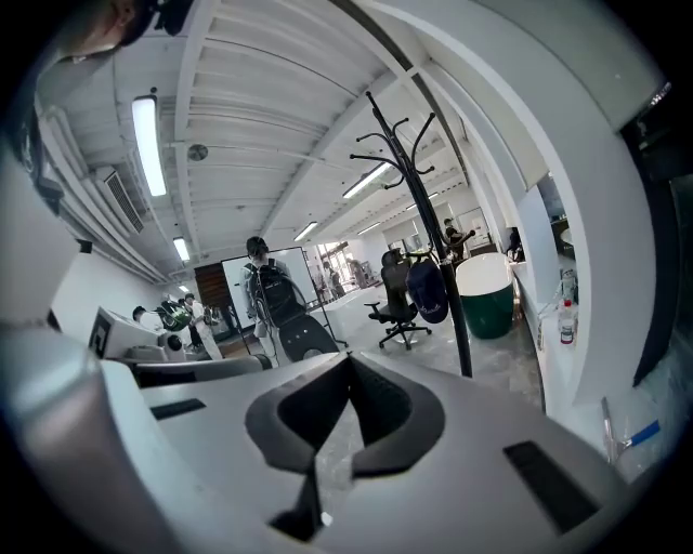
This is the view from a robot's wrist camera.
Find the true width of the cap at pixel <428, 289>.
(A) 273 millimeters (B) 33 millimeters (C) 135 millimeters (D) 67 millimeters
C
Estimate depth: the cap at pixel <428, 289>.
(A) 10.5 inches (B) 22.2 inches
B
